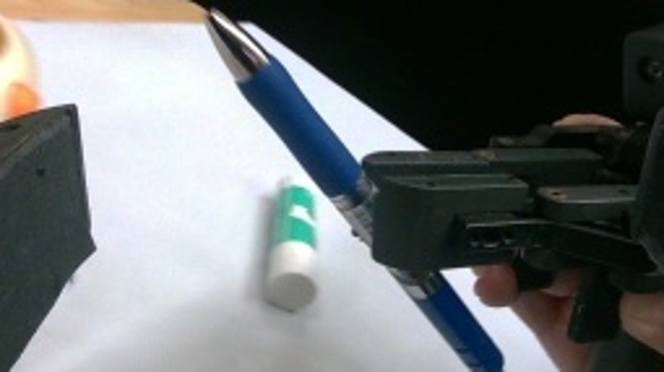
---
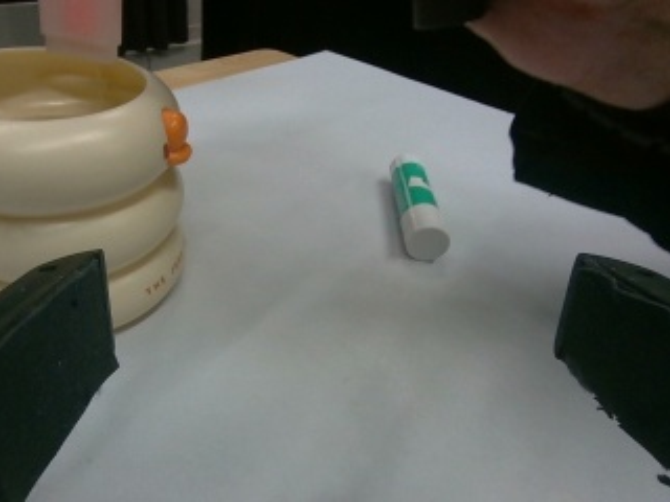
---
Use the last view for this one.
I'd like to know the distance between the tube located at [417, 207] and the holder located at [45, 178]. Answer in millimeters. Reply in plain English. The distance separating the tube located at [417, 207] and the holder located at [45, 178] is roughly 207 millimetres.
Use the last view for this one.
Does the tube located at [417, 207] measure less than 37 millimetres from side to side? yes
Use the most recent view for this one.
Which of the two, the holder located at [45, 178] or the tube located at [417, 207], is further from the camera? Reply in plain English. Measured from the camera, the farther of the holder located at [45, 178] and the tube located at [417, 207] is the tube.
